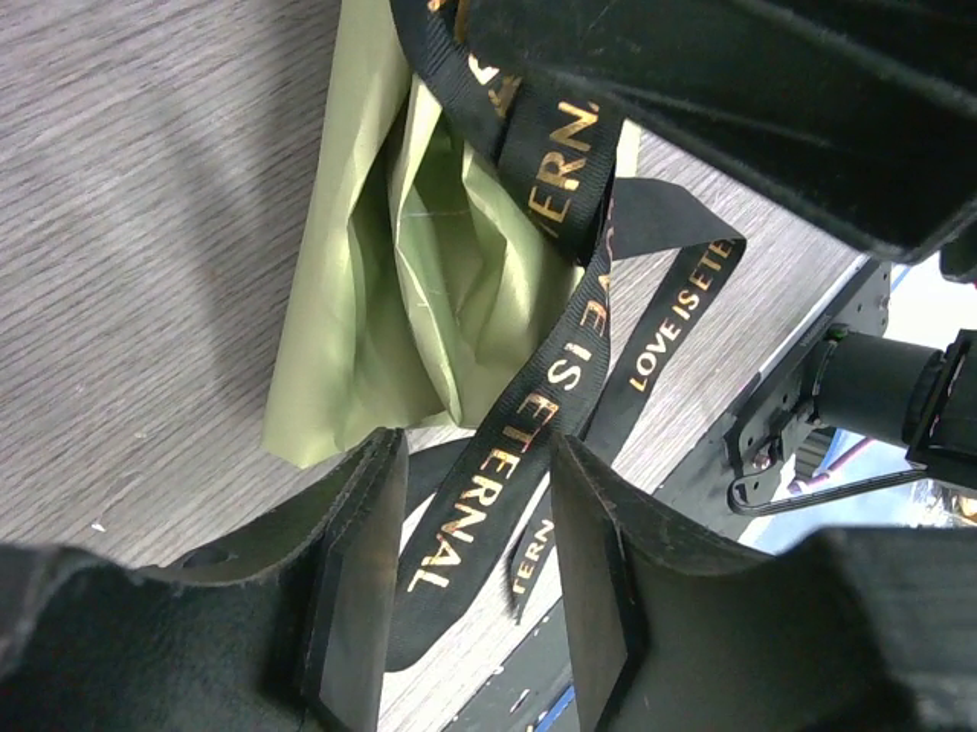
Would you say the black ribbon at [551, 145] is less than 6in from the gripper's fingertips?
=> yes
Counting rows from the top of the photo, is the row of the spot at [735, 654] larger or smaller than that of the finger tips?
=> larger
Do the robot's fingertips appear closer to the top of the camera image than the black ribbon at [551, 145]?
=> no
